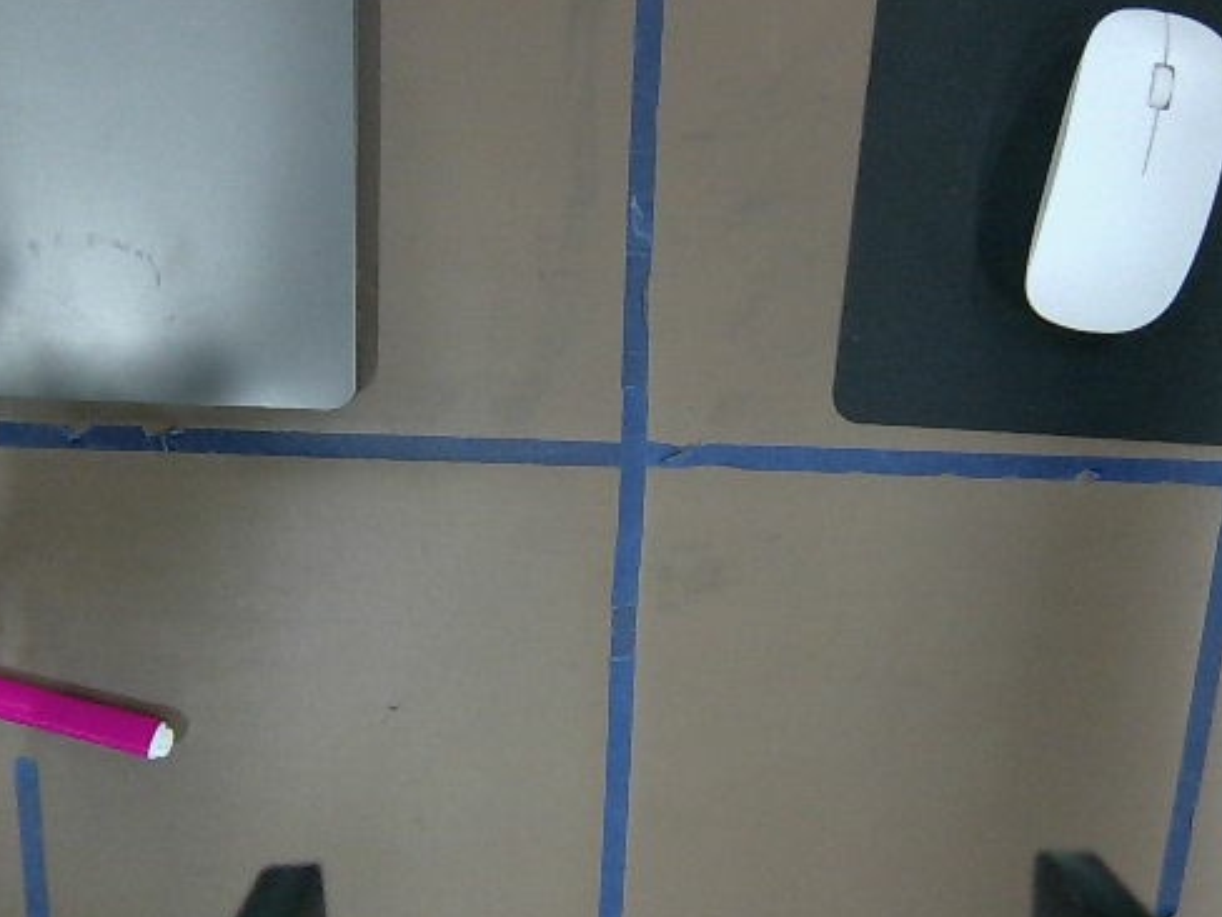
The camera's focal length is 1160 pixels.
Across, is the mouse located at [1145, 129] bigger than 29 millimeters? Answer: Yes
What's the span of the mouse located at [1145, 129] along its longest direction? Tell me briefly. Answer: 113 millimeters.
